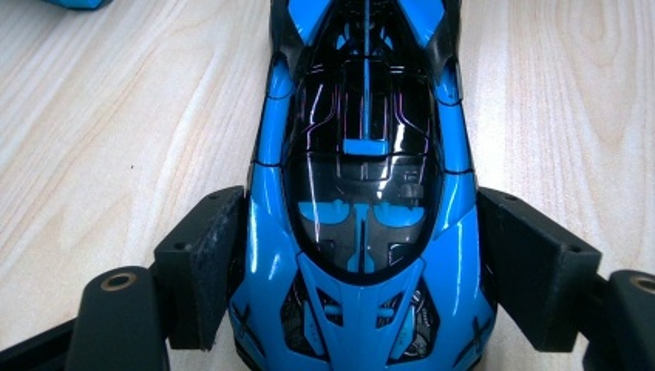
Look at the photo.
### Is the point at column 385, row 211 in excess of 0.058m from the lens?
yes

